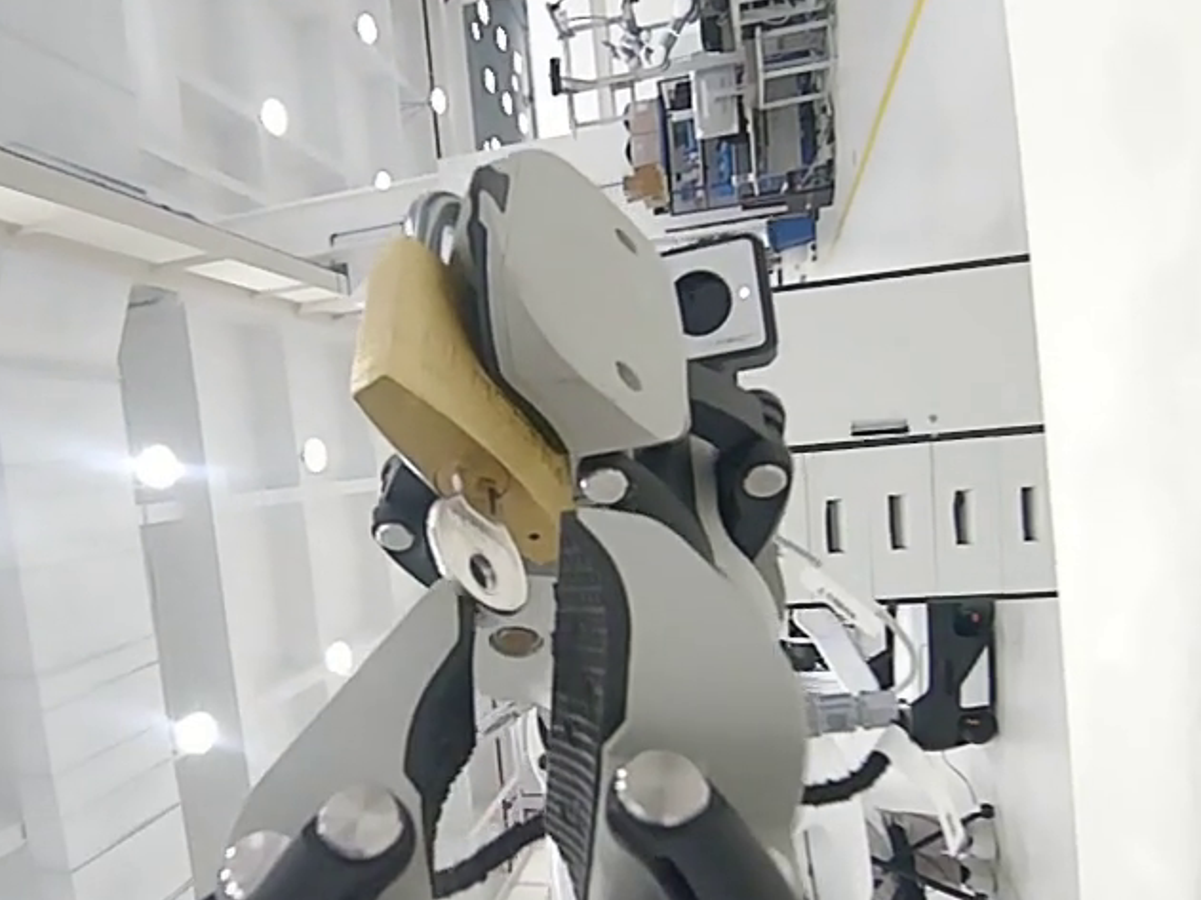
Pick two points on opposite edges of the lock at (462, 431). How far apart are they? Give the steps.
Actual size ≈ 4.8 cm
Edge pixels: (367, 282), (545, 561)
Size in the image = √((545 - 367)² + (561 - 282)²) = 331 px
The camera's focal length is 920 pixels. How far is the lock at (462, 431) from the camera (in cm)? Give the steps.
Distance from the camera = focal length · actual size / size in the image = 920 · 4.8 / 331 = 13.3 cm
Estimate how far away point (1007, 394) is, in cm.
187.2
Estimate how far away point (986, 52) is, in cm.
266.4
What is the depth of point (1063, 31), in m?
0.38
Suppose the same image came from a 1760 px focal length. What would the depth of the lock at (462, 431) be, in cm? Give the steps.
Distance from the camera = focal length · actual size / size in the image = 1760 · 4.8 / 331 = 25.5 cm
